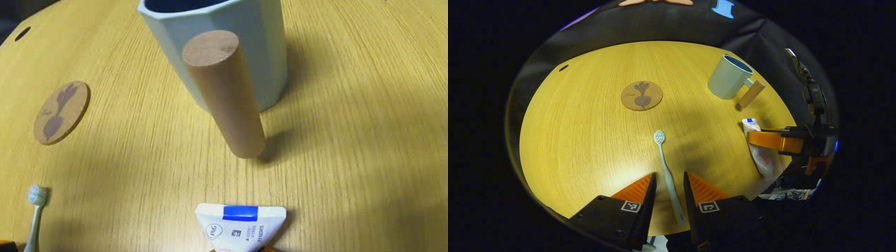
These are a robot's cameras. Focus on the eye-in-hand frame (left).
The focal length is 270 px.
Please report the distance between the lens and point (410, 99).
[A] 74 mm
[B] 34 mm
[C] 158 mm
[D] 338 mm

C

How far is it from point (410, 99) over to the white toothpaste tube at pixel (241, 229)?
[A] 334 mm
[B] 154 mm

B

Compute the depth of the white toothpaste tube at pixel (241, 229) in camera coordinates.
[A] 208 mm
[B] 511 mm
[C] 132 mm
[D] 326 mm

C

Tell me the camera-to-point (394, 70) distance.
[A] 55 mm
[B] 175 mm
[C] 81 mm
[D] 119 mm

B

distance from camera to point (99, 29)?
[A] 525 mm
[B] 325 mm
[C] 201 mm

B

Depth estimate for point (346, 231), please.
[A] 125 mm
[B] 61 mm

A

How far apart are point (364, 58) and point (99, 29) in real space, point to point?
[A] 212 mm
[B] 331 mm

B

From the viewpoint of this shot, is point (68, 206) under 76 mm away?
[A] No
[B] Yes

A

